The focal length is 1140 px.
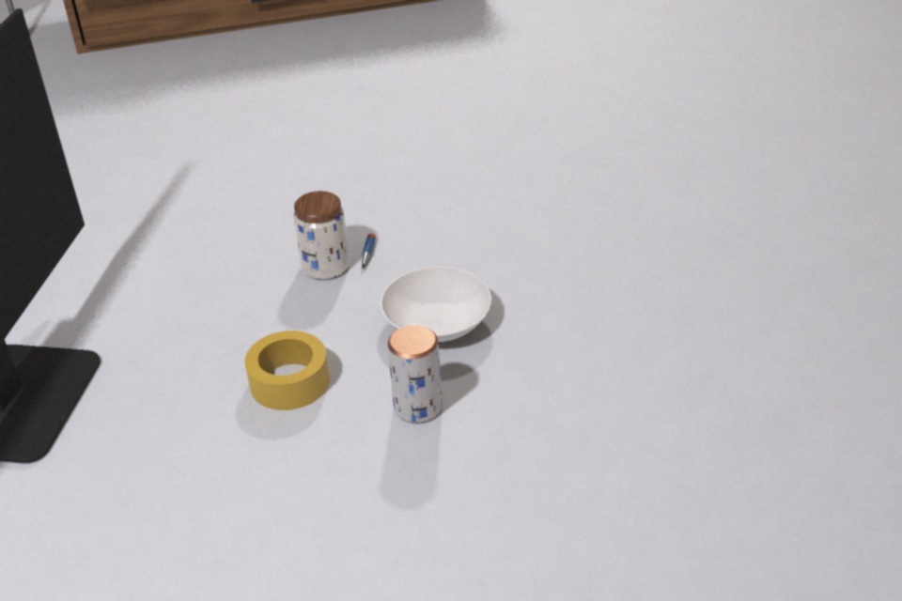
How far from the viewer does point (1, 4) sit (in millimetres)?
2658

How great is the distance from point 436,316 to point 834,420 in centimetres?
57.7

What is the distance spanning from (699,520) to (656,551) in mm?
74

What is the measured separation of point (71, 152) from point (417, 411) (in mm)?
991

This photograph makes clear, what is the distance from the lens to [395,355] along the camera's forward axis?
1460 millimetres

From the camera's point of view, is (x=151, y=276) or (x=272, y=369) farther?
(x=151, y=276)

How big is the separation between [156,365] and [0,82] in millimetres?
440

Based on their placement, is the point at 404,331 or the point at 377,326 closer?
the point at 404,331

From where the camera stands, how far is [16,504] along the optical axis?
1442mm

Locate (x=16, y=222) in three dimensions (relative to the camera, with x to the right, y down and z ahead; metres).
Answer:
(-0.589, -0.106, 1.544)

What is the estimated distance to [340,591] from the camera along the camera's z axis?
1318 mm

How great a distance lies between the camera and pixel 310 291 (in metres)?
1.761

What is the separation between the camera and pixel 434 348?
1.464m

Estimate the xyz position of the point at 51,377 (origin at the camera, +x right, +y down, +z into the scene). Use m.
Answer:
(-0.566, 0.108, 1.614)

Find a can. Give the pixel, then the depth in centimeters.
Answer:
(415, 373), 146.7 centimeters

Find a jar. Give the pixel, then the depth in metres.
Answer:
(321, 235), 1.724 metres

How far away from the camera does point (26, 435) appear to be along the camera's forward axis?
5.001ft

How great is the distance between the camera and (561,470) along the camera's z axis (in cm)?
145.2
